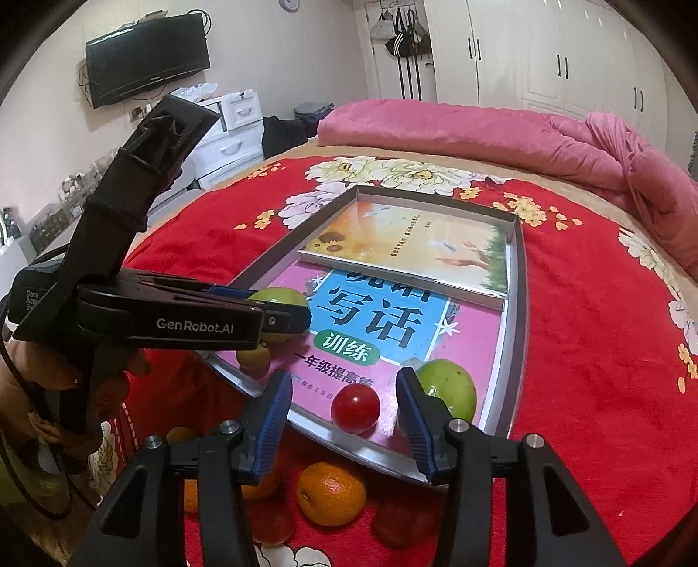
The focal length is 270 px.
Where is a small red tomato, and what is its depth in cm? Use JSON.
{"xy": [354, 408], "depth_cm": 13.4}
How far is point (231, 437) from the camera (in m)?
0.069
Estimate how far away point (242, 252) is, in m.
0.307
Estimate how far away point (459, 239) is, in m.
0.267
